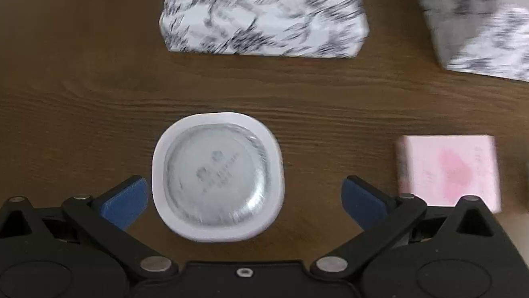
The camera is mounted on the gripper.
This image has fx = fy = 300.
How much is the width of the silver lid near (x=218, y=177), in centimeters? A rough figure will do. 8 centimeters
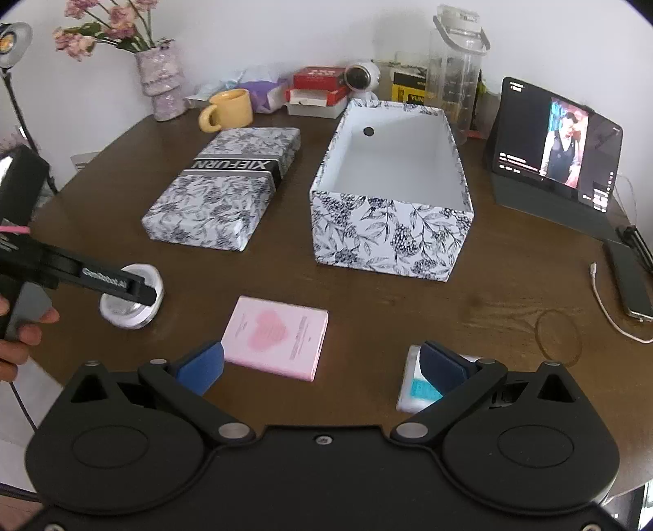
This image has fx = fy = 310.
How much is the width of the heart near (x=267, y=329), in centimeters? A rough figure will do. 4 centimeters
